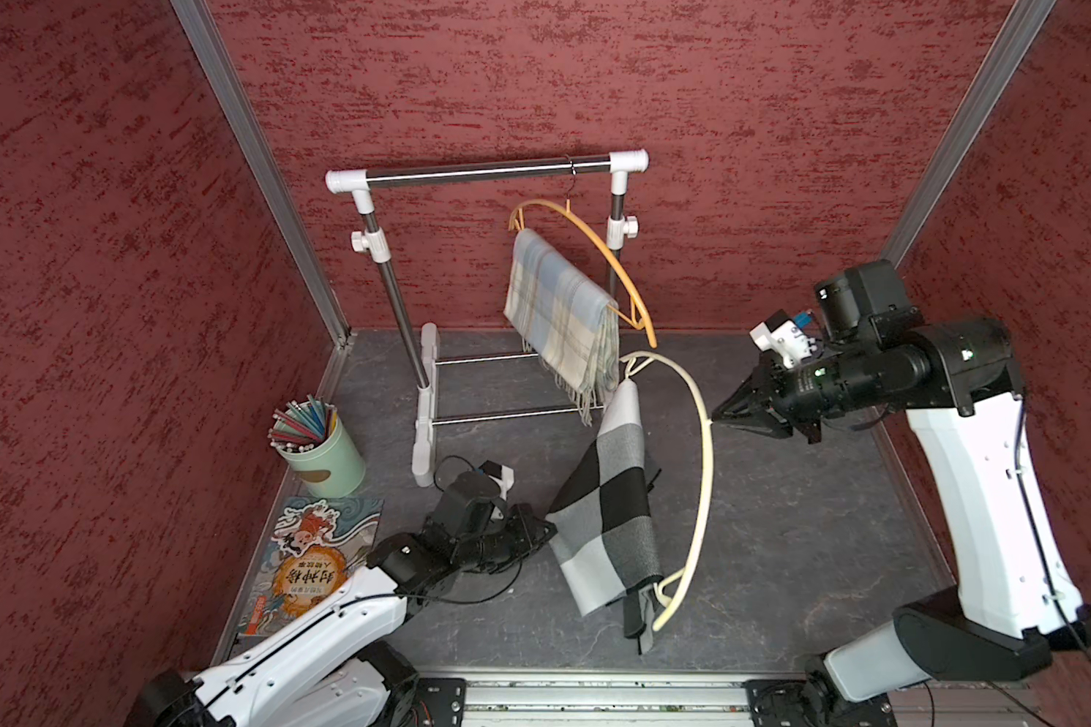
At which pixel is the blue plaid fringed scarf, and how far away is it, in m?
(556, 311), 0.920 m
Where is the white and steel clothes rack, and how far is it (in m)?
(420, 349), 1.153 m
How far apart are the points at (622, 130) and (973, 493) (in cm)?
74.5
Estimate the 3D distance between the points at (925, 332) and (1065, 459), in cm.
53.1
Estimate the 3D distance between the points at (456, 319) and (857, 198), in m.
0.87
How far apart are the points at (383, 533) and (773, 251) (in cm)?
93.5
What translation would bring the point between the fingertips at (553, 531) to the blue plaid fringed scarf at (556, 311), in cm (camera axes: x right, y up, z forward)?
0.1, 34.6, 12.4
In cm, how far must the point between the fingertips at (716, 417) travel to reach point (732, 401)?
3.1
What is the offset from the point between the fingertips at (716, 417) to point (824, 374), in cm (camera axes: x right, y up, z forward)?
7.1, 4.9, -11.5
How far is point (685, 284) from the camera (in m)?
1.17
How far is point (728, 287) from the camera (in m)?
1.18
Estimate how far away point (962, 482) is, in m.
0.41
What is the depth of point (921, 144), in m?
0.93
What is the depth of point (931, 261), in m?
1.00
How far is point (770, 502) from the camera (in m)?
0.97
